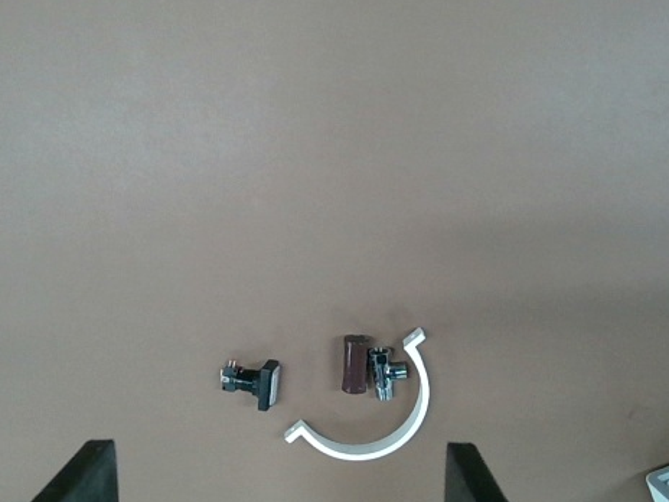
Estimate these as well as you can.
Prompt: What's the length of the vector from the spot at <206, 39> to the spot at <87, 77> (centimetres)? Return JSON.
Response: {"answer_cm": 13.5}

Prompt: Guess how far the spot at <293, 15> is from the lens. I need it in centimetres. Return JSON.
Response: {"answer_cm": 58.6}

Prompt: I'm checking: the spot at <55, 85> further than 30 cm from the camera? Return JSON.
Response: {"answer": true}

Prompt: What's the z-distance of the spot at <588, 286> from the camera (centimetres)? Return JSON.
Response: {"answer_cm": 63.3}

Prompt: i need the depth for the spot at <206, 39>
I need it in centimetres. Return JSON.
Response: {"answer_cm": 58.7}

